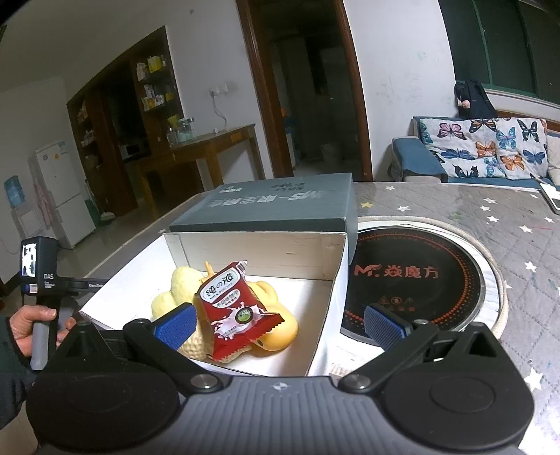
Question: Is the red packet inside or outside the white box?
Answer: Inside

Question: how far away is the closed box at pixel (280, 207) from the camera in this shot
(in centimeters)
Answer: The range from the camera to the closed box at pixel (280, 207) is 37.9 centimetres.

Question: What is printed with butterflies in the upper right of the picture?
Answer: They are pale cushions on the blue seat.

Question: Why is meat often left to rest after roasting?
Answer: Resting helps the meat keep its juices when it is cut.

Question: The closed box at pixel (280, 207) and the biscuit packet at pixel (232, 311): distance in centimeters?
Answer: The actual distance between the closed box at pixel (280, 207) and the biscuit packet at pixel (232, 311) is close to 20.7 centimetres.

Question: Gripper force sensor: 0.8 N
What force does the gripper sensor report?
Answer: 0.8 N

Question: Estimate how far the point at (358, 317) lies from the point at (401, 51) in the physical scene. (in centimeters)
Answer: The distance separating the point at (401, 51) and the point at (358, 317) is roughly 216.1 centimetres.

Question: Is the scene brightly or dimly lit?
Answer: Brightly

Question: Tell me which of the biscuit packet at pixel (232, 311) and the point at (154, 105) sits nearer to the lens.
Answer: Depth-wise, of the biscuit packet at pixel (232, 311) and the point at (154, 105), the nearer is the biscuit packet at pixel (232, 311).

